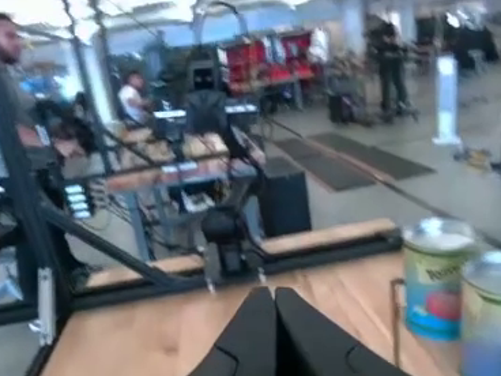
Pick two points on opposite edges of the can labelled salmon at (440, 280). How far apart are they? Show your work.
True size ≈ 11.5 cm
Endpoints: (440, 218), (440, 338)
Size in the image = 338 − 218 = 120 px
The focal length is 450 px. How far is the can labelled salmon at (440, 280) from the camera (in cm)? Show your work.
Depth = focal length × true size ÷ size in the image = 450 × 11.5 ÷ 120 = 43.1 cm
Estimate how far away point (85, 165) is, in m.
2.249
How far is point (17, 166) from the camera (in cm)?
80.9
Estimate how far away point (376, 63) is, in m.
5.163
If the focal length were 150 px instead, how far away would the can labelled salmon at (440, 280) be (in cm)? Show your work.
Depth = focal length × true size ÷ size in the image = 150 × 11.5 ÷ 120 = 14.4 cm
